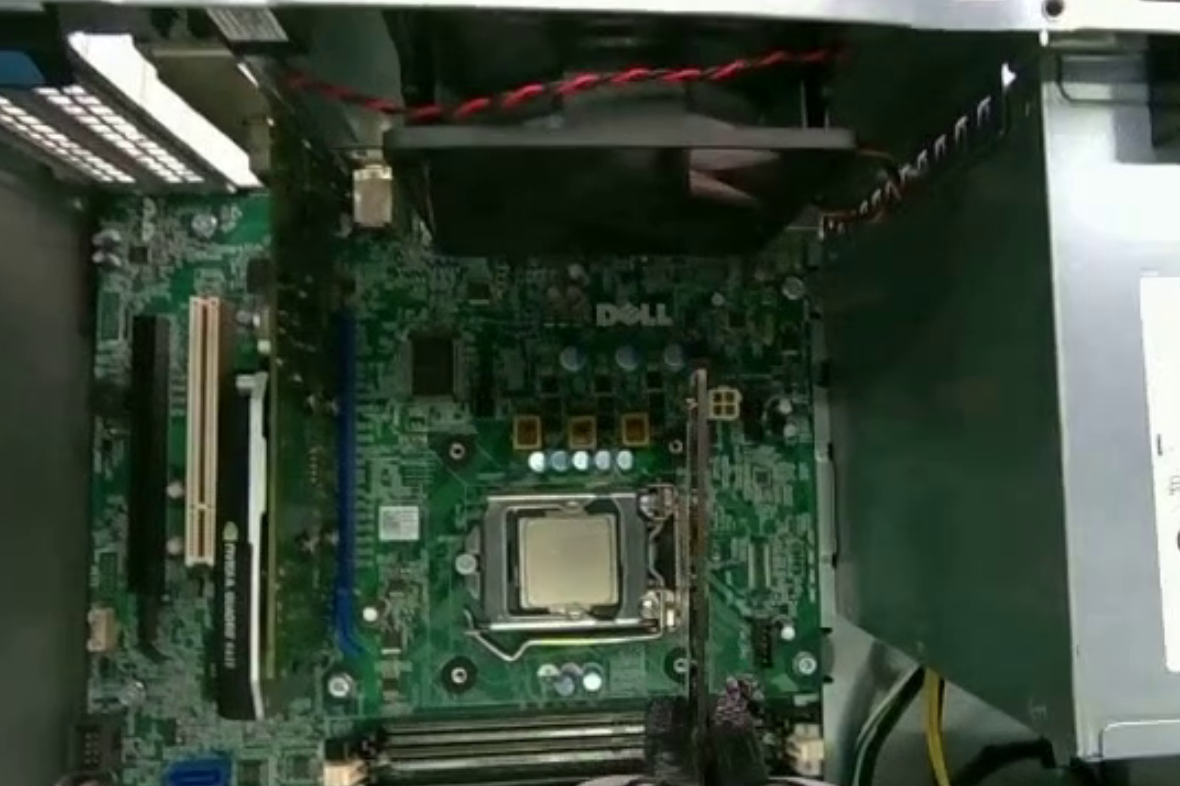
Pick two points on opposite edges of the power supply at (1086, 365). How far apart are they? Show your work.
True span ≈ 13.8 cm
Edge pixels: (1083, 60), (1090, 755)
Span in the image = sqrt((1090 - 1083)^2 + (755 - 60)^2) = 695 px
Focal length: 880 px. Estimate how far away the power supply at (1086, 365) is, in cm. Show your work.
Distance from the camera = focal length * true span / span in the image = 880 * 13.8 / 695 = 17.5 cm
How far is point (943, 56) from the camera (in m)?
0.18
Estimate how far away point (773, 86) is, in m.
0.17
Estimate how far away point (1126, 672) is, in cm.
16.9
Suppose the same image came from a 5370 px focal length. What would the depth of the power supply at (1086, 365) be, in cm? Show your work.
Distance from the camera = focal length * true span / span in the image = 5370 * 13.8 / 695 = 106.6 cm
